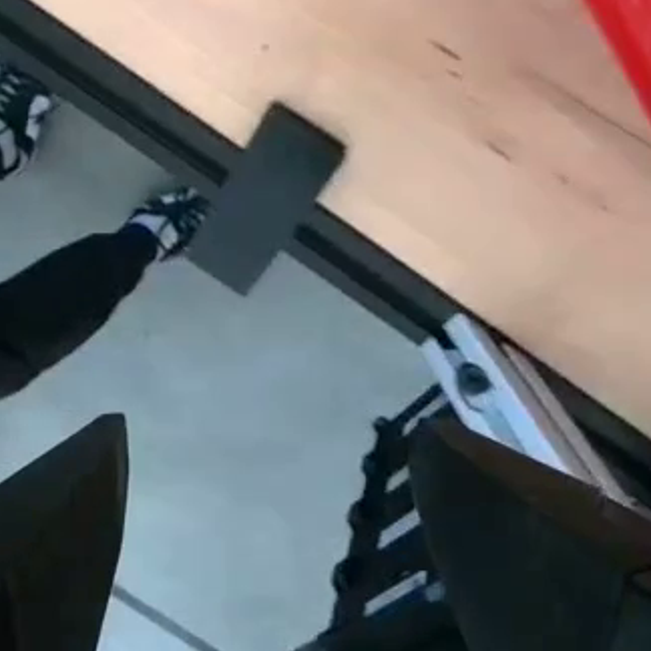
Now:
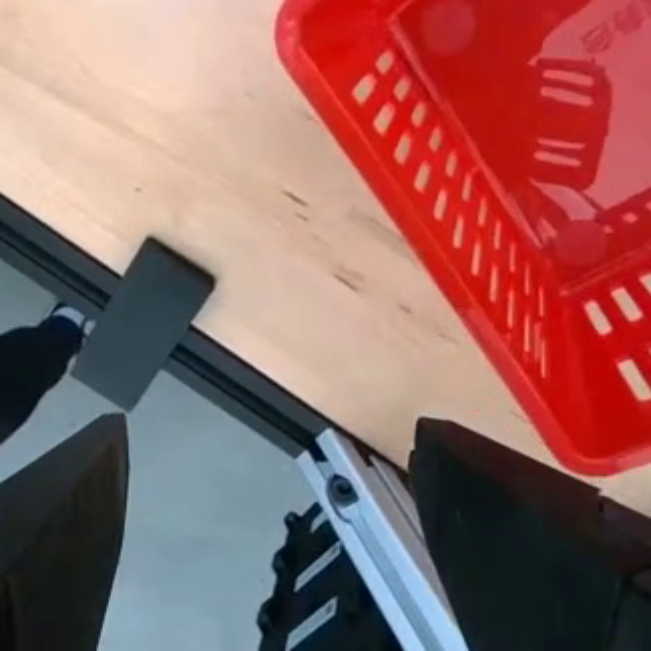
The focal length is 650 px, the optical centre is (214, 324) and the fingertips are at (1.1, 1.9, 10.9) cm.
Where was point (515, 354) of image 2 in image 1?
out of view
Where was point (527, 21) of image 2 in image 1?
out of view
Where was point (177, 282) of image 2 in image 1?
[304, 152]
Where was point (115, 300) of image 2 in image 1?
[233, 175]
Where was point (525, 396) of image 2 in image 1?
out of view
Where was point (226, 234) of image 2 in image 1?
[362, 96]
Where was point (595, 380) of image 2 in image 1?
out of view
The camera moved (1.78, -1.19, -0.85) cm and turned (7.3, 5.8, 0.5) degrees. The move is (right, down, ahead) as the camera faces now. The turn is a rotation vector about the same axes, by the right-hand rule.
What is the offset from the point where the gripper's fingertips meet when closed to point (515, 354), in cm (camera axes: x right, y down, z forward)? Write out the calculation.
Match in image 1: out of view, so can't triangulate
Depth by eye ≈ 12.6 cm
Right of the camera = (x - centre x) × depth / focal length = (515 - 214) × 12.6 / 650 = 5.8 cm
Down from the camera = (y - centre y) × depth / focal length = (354 - 324) × 12.6 / 650 = 0.6 cm
Offset = (right, down, depth) - fingertips = (5.8, 0.6, 12.6) - (1.1, 1.9, 10.9) = (4.7, -1.3, 1.7) cm
Between the fingers? no
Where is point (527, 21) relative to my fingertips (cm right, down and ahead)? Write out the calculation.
Match in image 1: out of view, so can't triangulate
Depth by eye ≈ 14.8 cm
Right of the camera = (x - centre x) × depth / focal length = (527 - 214) × 14.8 / 650 = 7.1 cm
Down from the camera = (y - centre y) × depth / focal length = (21 - 324) × 14.8 / 650 = -6.9 cm
Offset = (right, down, depth) - fingertips = (7.1, -6.9, 14.8) - (1.1, 1.9, 10.9) = (6.0, -8.8, 3.9) cm
Between the fingers? no
